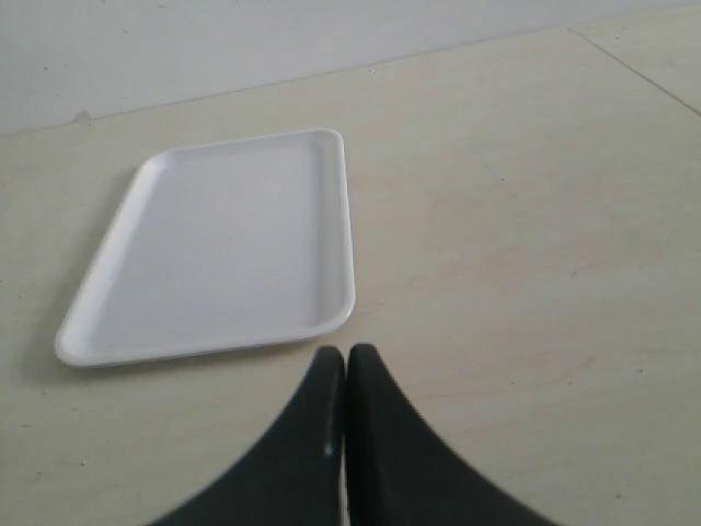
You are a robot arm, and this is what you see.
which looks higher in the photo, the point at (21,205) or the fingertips The point at (21,205)
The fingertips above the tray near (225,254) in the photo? No
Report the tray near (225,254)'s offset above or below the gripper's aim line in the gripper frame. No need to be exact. Down 3 in
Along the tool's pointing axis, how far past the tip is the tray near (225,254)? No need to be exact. 11 in
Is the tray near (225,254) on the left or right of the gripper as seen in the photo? Left
